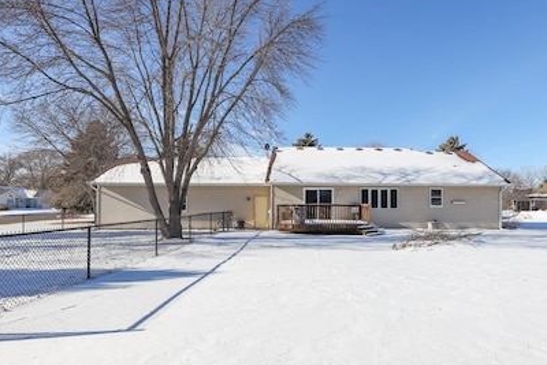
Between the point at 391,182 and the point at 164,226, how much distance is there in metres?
11.6

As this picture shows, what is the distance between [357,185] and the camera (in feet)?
68.3

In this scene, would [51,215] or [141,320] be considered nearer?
[141,320]

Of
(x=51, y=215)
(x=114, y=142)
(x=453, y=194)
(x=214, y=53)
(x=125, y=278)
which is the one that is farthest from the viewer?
(x=51, y=215)

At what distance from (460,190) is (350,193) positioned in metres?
6.10

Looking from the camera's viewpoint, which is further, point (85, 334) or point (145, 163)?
point (145, 163)

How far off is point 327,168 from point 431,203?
20.1ft

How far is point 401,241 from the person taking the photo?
15.3 metres

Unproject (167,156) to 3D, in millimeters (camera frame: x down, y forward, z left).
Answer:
(-1082, 17603, 4399)

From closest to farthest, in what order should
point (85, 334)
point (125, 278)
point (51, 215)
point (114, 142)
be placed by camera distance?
point (85, 334) < point (125, 278) < point (114, 142) < point (51, 215)

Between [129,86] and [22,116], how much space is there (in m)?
4.95

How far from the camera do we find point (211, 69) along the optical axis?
1784cm

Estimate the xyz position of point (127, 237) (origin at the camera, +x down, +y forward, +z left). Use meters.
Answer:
(2.45, 18.46, 6.34)

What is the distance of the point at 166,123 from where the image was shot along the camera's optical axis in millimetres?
17671

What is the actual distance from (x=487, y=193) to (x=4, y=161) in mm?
81274

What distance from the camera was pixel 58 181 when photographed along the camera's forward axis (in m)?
34.3

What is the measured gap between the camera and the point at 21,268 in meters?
10.3

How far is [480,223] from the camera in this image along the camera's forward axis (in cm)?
2069

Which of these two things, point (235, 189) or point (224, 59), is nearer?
point (224, 59)

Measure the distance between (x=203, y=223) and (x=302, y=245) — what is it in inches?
387

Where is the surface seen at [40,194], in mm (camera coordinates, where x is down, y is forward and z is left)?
(2420, 79442, 42525)

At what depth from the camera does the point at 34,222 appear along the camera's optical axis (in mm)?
34417

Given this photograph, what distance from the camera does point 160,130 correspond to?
1802 cm
